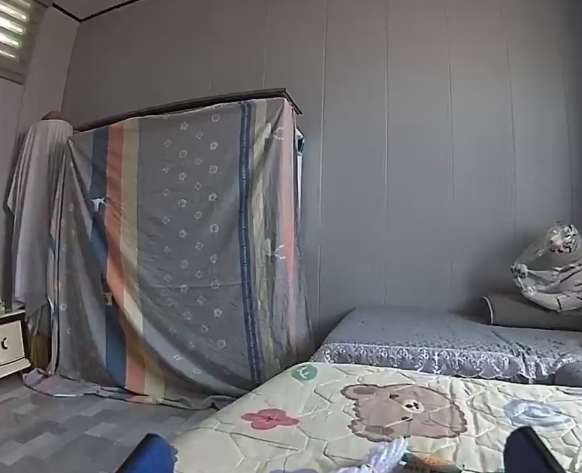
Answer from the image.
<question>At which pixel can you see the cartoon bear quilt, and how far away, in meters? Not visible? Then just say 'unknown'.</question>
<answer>(404,401), 0.62m</answer>
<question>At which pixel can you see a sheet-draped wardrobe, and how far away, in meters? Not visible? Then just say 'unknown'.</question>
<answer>(177,241), 2.17m</answer>
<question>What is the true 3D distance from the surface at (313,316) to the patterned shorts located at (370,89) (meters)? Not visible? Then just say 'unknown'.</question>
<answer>unknown</answer>
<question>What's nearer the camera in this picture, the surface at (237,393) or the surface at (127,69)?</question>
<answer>The surface at (237,393).</answer>
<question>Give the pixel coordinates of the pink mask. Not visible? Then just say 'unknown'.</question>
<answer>unknown</answer>
